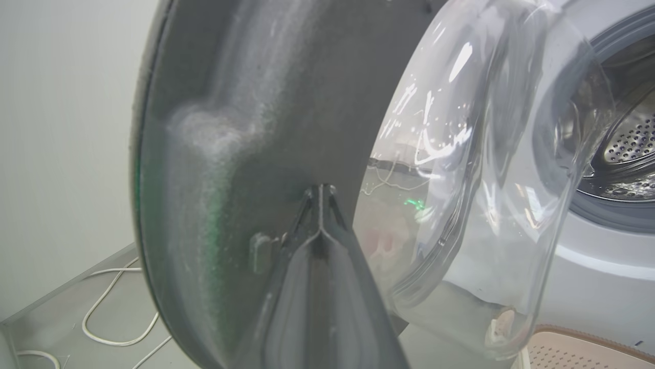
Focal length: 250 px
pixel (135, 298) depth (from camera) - 68.2 cm
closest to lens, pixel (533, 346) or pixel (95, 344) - Pixel (533, 346)
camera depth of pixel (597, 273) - 42.5 cm
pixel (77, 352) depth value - 55.4 cm
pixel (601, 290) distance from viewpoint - 43.3 cm
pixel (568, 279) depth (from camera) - 45.8 cm
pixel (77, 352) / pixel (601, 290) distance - 113.0 cm
